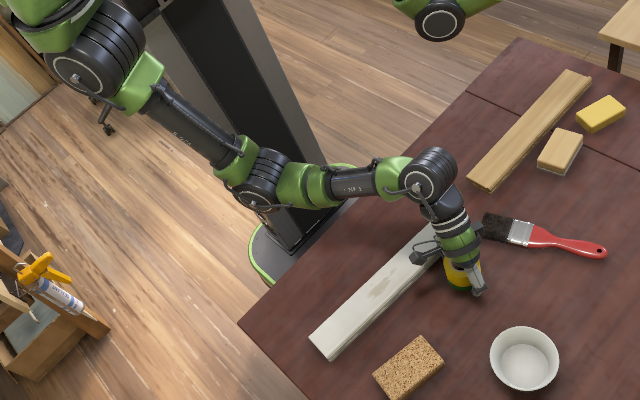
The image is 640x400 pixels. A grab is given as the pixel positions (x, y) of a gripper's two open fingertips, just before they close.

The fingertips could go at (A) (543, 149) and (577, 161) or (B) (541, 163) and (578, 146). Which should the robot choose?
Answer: A

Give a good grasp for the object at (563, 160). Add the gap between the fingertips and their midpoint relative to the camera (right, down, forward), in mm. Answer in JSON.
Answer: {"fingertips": [[542, 146], [578, 164]], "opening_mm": 78, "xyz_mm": [475, -89, 1136]}

